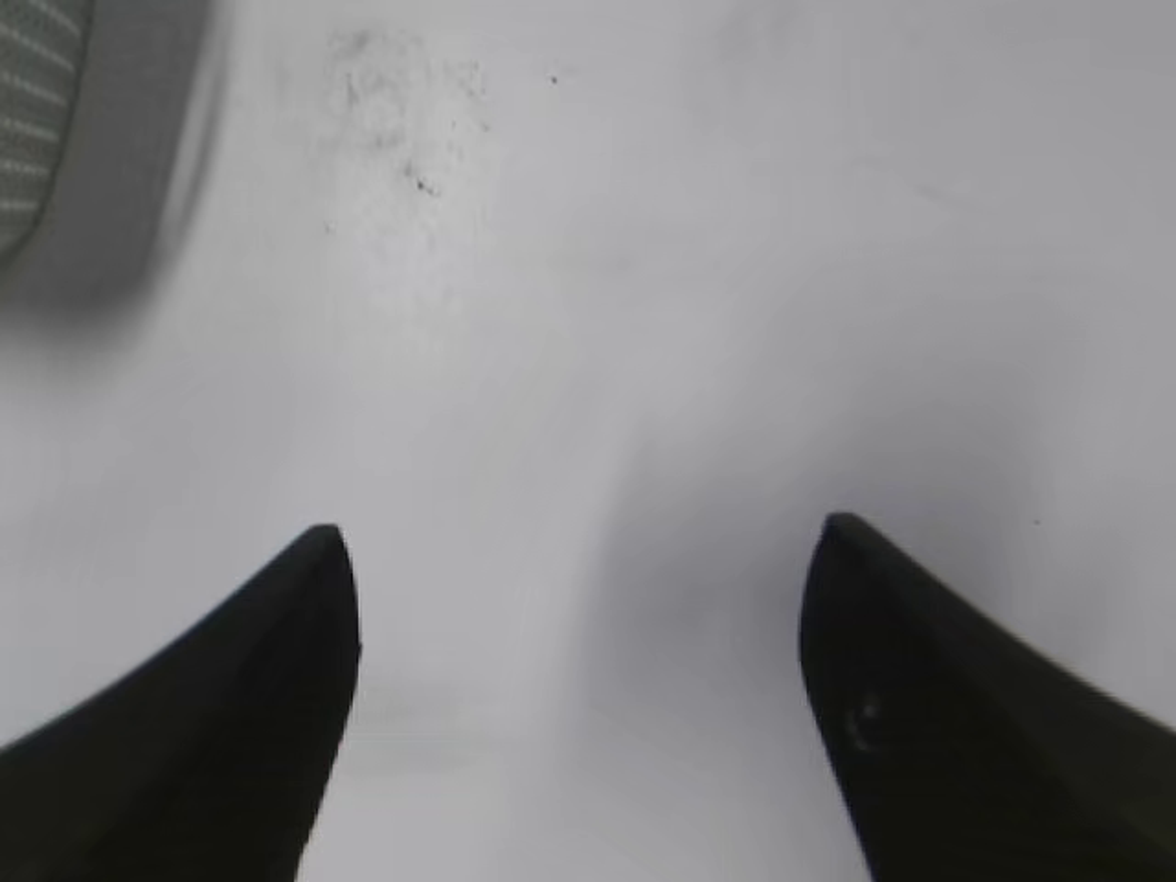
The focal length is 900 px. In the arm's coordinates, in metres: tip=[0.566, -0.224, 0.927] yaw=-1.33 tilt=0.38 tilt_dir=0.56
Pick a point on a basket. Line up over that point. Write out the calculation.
Basket: pixel (35, 113)
Where the gripper would land: (633, 462)
Error right in the image ≈ -0.151 m
Error up in the image ≈ 0.094 m
Image right, in the arm's axes = (cos(yaw), sin(yaw)) = (cos(-1.33), sin(-1.33)) = (0.238, -0.971)
Image up, in the arm's axes = (-sin(yaw), cos(yaw)) = (0.971, 0.238)
Move = error right * image right + error up * image up = -0.151 * (0.238, -0.971) + 0.094 * (0.971, 0.238) = (0.055, 0.169) m
Target = tip + move = (0.566, -0.224) + (0.055, 0.169) = (0.621, -0.055) m
Length of the move = sqrt(0.055^2 + 0.169^2) = 0.178 m
Lined up before the move (within 0.02 m)? 0.178 >= 0.02, so no
